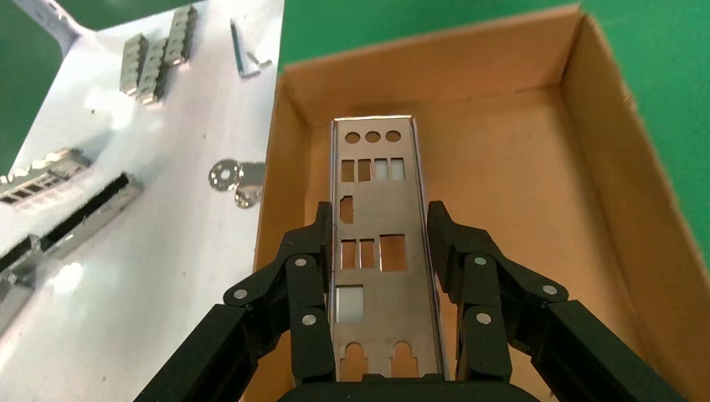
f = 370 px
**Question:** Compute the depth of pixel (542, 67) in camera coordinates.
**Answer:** 229 millimeters.

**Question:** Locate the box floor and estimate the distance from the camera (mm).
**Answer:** (518, 185), 222 millimeters

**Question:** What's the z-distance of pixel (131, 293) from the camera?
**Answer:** 385 millimeters.

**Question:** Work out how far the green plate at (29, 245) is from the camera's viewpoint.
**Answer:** I can't tell, because I don't see any green plate.

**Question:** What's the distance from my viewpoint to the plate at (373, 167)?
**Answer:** 184 millimeters.

